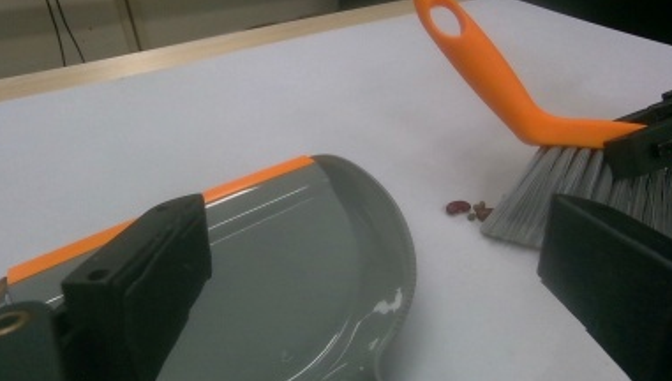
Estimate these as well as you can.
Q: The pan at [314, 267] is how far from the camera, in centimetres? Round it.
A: 20 cm
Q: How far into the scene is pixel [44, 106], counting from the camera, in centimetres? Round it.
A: 30 cm
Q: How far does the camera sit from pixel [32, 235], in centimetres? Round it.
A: 21 cm
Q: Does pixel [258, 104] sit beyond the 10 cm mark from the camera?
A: Yep
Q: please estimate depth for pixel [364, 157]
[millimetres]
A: 278 mm
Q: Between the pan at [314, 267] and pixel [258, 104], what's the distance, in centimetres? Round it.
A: 18 cm
